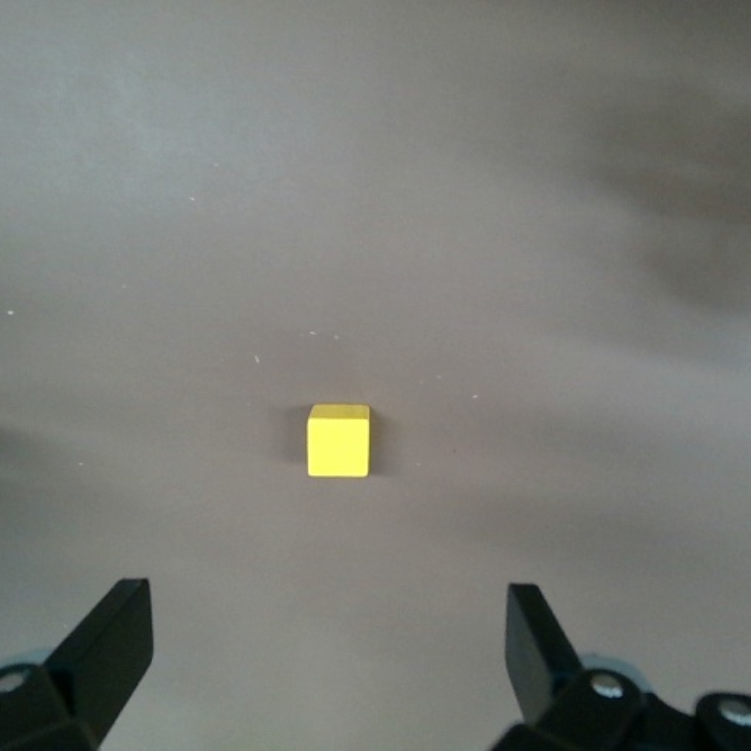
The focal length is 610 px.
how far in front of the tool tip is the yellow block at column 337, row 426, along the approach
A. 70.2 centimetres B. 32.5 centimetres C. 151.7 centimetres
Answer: B. 32.5 centimetres
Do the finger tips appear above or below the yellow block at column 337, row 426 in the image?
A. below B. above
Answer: A. below
